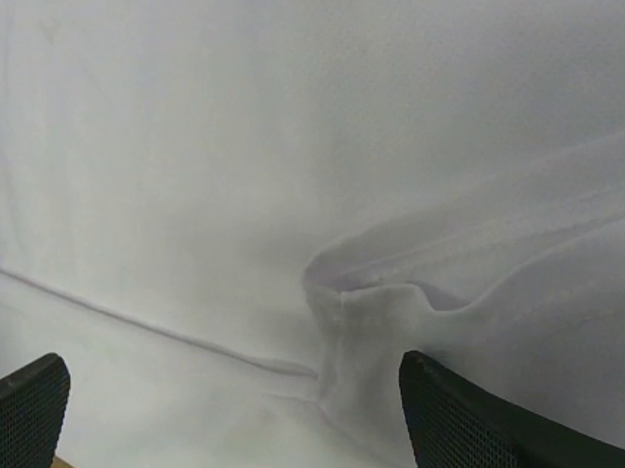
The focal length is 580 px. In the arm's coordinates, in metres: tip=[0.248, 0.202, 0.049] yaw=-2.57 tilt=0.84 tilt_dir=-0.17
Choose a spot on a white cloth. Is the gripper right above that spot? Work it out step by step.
White cloth: pixel (113, 137)
Where the gripper would land: (312, 321)
Gap right in the picture: about -0.085 m
Gap up in the picture: about 0.051 m
Picture right, in the arm's axes = (cos(yaw), sin(yaw)) = (cos(-2.57), sin(-2.57)) = (-0.841, -0.541)
Picture up, in the arm's axes = (-sin(yaw), cos(yaw)) = (0.541, -0.841)
Move = gap right * picture right + gap up * picture up = -0.085 * (-0.841, -0.541) + 0.051 * (0.541, -0.841) = (0.099, 0.003) m
Target = tip + move = (0.248, 0.202) + (0.099, 0.003) = (0.347, 0.205) m
Distance to move = sqrt(0.099^2 + 0.003^2) = 0.099 m
Lined up (within 0.02 m)? 0.099 >= 0.02, so no
